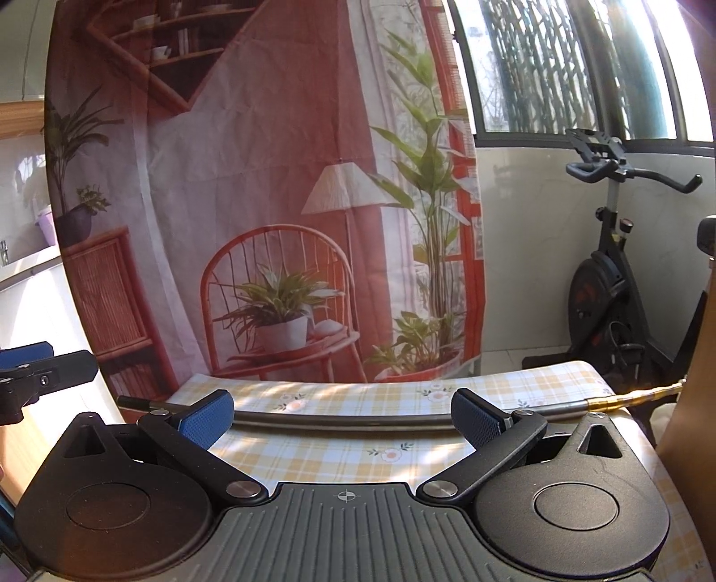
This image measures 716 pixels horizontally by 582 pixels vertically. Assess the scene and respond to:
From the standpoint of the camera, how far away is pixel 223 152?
0.69 meters

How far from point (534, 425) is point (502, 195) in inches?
57.54

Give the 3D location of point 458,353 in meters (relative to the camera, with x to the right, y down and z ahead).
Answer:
(0.408, 0.142, 1.137)

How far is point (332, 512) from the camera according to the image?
52mm

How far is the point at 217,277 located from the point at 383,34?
844 mm

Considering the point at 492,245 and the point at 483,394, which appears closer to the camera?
the point at 483,394

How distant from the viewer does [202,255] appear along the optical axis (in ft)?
2.44

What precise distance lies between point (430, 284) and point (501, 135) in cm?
89.3

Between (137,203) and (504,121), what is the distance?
152.8cm

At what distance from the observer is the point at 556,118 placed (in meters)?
1.17

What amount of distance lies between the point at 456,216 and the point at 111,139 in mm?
999

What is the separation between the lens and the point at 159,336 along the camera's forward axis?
2.464ft

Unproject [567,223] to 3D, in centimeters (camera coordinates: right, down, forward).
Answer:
(101.9, -40.8, 123.4)

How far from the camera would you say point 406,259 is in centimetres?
96.1

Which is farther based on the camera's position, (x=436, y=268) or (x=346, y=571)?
(x=436, y=268)

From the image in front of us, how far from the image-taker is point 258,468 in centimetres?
47.0

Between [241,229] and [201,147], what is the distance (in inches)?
9.03

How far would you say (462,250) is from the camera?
1.03 metres

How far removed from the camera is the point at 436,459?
1.443 feet

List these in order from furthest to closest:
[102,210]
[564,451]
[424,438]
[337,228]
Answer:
[337,228] > [102,210] > [424,438] > [564,451]

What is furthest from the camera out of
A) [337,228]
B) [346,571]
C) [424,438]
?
[337,228]

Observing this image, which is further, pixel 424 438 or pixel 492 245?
pixel 492 245

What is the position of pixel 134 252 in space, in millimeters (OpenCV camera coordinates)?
(-495, -143, 668)
